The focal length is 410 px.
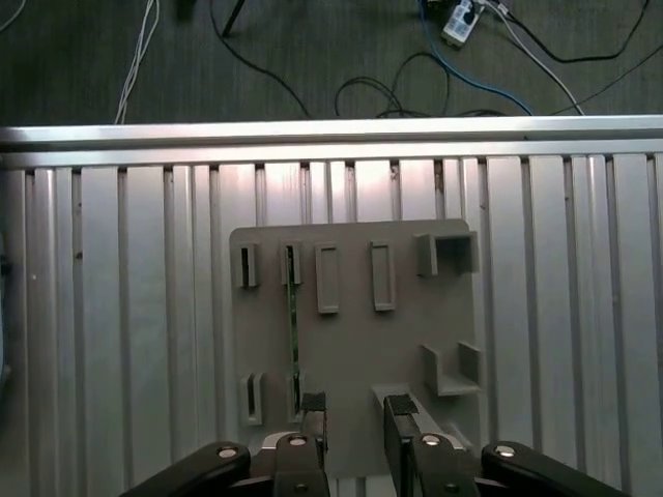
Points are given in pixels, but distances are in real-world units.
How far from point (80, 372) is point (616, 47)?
164.7 cm

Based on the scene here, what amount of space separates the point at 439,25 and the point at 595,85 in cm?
52.6

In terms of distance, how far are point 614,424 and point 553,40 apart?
4.279ft

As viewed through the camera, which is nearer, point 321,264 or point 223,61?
point 321,264

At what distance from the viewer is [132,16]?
1.219 meters

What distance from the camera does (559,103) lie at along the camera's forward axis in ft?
4.134

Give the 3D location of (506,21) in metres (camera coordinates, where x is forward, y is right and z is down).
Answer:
(1.253, 0.544, -0.721)

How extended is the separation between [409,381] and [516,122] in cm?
25.1

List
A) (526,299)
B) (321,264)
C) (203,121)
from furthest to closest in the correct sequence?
(203,121) → (526,299) → (321,264)

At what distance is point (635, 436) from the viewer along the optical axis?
14.38 inches

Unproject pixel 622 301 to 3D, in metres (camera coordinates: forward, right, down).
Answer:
(0.370, 0.267, 0.043)

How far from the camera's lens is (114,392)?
0.349 metres

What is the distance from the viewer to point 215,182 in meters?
0.366

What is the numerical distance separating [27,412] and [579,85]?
1543 millimetres

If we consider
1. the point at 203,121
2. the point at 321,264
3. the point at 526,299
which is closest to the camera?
the point at 321,264

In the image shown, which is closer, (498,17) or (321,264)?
(321,264)

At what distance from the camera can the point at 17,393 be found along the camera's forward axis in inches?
13.61

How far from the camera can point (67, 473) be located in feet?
1.134

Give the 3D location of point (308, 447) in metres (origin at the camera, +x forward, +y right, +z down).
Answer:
(0.107, -0.006, 0.051)

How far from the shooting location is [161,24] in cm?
121.8

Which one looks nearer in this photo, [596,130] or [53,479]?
[53,479]

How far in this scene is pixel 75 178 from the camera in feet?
1.185

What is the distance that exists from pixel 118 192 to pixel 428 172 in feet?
0.902
